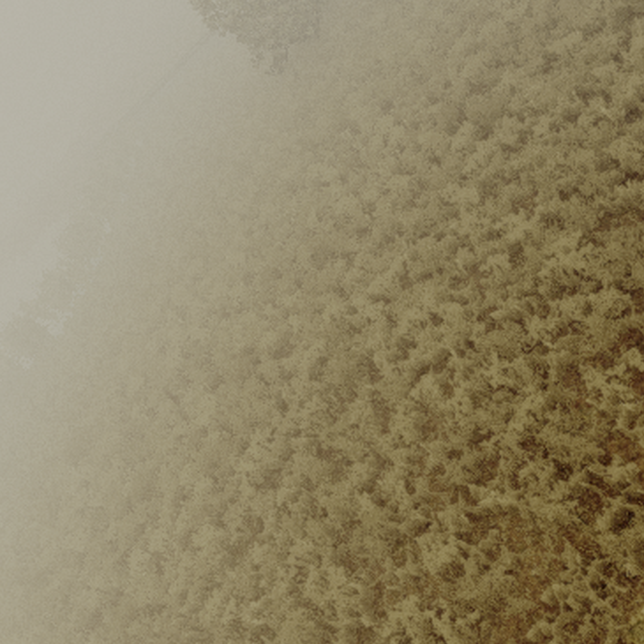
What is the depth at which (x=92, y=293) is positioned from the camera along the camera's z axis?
22.7 meters

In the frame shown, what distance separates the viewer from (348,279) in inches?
469

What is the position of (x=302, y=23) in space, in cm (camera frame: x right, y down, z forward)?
(-78, -1092, 2014)

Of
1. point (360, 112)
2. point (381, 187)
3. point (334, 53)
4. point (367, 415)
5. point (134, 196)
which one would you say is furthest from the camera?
point (134, 196)

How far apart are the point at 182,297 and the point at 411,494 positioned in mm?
10493

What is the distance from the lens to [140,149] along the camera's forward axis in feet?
105

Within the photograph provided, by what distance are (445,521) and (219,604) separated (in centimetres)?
428

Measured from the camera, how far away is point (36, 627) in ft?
41.3

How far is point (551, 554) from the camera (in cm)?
696

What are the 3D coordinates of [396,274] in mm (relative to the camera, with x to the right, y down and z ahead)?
(1405, -974, 11335)

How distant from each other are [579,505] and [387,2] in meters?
17.3

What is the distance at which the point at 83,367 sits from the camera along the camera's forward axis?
18.7 metres

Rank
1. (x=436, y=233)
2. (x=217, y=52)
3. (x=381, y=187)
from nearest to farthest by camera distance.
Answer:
(x=436, y=233), (x=381, y=187), (x=217, y=52)

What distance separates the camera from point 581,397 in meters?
7.79

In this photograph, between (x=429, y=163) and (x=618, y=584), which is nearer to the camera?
(x=618, y=584)

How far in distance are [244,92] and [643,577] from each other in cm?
2352

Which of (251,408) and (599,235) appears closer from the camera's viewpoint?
(599,235)

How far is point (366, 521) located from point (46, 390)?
55.8ft

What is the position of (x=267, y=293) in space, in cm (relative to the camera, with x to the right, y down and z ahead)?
(-141, -73, 1384)

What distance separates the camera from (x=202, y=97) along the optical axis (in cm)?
2921

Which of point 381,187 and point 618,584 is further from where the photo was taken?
point 381,187
